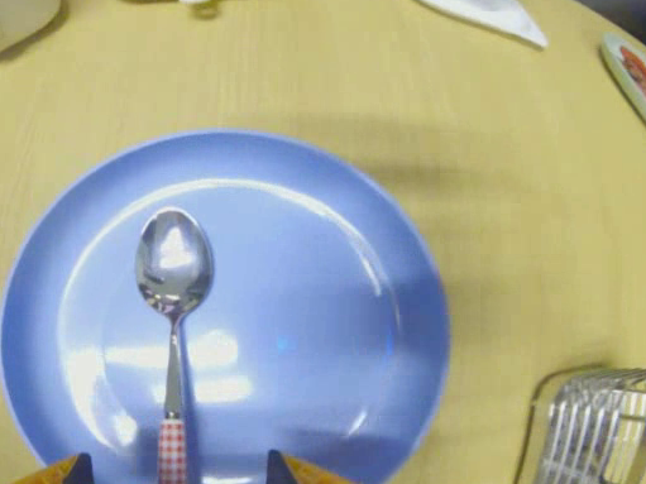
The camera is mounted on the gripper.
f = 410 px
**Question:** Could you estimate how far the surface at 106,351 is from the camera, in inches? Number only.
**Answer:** 6.8

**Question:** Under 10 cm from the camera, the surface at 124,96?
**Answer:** No

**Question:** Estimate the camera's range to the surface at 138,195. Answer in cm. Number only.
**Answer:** 19.9

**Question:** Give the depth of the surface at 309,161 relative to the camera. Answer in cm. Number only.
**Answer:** 21.0

